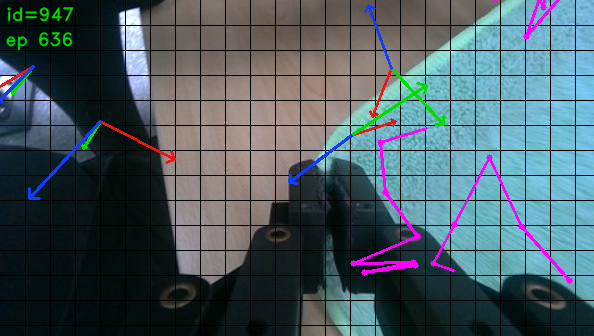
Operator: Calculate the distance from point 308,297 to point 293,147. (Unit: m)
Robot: 0.078 m
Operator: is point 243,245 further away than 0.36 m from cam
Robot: no
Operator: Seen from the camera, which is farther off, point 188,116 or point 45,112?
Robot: point 45,112
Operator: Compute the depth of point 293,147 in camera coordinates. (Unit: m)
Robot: 0.172 m
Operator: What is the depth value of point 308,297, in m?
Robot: 0.136 m
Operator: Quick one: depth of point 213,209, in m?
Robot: 0.157 m
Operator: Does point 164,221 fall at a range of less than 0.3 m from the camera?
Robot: yes
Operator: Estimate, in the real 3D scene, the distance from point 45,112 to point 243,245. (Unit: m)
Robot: 1.205 m
